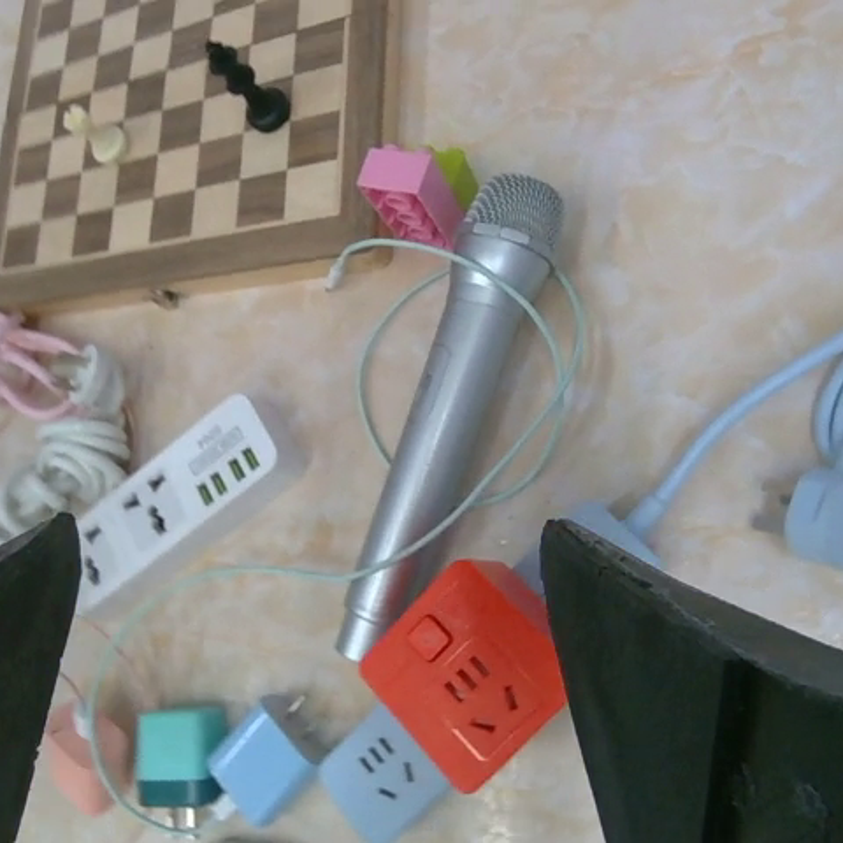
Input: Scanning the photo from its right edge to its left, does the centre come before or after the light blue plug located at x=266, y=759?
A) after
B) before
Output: B)
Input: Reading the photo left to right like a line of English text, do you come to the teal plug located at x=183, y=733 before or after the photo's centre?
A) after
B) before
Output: B)
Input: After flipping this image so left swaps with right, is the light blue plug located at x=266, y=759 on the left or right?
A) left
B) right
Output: B)
